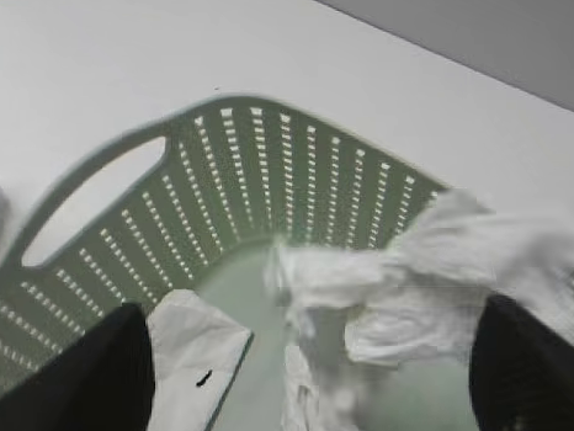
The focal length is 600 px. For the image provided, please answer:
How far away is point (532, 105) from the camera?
13.44 inches

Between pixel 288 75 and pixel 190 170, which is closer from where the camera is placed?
pixel 190 170

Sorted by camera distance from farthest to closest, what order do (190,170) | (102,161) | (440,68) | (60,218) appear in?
(440,68) > (60,218) > (190,170) > (102,161)

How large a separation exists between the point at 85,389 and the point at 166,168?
0.16m

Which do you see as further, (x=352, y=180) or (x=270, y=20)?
(x=270, y=20)

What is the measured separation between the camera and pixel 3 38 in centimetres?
39.6

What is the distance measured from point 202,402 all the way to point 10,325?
81mm

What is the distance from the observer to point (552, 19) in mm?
312

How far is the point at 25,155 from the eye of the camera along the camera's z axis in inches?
13.49

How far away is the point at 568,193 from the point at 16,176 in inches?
11.42

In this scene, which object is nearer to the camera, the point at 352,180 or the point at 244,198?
the point at 352,180

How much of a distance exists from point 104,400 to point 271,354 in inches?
6.85

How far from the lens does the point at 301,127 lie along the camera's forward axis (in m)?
0.23

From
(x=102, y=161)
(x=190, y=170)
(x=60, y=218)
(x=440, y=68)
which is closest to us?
(x=102, y=161)

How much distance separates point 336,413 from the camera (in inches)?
9.59

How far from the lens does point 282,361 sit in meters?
0.26

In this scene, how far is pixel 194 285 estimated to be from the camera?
0.29 m

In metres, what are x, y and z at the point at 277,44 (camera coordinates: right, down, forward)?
(-0.006, -0.106, 0.378)

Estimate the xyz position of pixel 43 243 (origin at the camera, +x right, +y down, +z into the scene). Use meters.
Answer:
(-0.120, 0.014, 0.308)

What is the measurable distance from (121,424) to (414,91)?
288mm

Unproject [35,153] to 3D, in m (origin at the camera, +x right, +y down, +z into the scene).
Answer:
(-0.138, -0.034, 0.343)

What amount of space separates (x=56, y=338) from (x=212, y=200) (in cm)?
8.3

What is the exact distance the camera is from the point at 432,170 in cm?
31.9
